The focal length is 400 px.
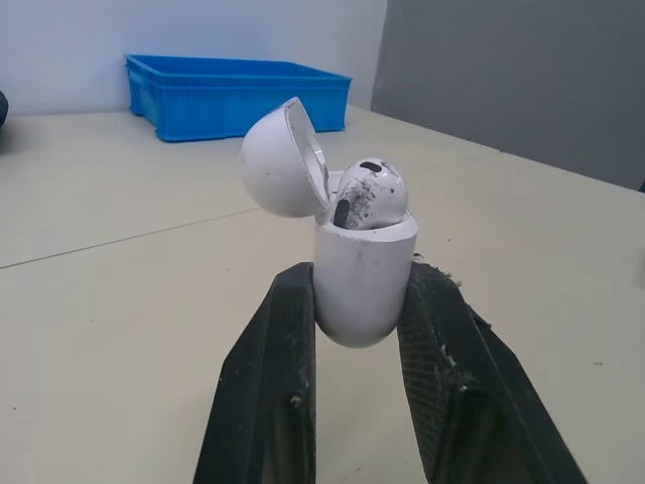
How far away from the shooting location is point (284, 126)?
7.0 centimetres

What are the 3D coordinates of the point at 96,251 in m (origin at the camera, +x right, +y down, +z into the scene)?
(-0.154, 0.005, 0.267)

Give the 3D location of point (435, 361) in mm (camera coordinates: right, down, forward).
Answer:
(18, 19, 64)

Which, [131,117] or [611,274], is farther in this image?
[131,117]

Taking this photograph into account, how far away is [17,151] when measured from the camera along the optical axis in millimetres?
413

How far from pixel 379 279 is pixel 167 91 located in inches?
18.20

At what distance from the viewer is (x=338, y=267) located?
0.075 metres

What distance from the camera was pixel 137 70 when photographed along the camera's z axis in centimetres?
51.2

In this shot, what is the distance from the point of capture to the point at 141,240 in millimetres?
286

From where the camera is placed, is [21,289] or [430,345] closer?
[430,345]

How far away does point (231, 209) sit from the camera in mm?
342

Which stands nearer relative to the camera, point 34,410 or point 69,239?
point 34,410

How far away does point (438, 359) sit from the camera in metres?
0.063

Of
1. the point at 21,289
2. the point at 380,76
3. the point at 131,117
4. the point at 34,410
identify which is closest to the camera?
the point at 34,410

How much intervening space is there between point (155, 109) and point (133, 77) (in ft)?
0.338

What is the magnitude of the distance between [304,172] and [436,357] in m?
0.038

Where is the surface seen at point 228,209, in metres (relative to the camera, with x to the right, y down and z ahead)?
(-0.082, -0.030, 0.342)

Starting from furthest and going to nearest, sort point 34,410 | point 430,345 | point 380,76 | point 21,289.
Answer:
point 380,76, point 21,289, point 34,410, point 430,345

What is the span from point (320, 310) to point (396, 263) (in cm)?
1.9

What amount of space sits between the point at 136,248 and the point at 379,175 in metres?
0.247

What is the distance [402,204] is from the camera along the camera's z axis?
0.075 meters

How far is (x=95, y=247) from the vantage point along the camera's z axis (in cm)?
27.1

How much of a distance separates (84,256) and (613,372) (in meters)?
0.325
